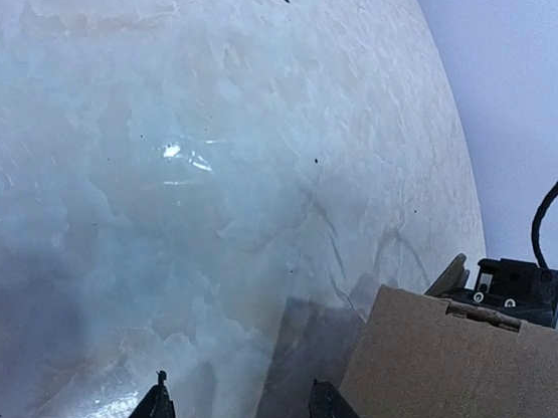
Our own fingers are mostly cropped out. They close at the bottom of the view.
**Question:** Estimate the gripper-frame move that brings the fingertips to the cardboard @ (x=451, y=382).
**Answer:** Go 7.8 cm right, 1.2 cm down and 0.6 cm forward.

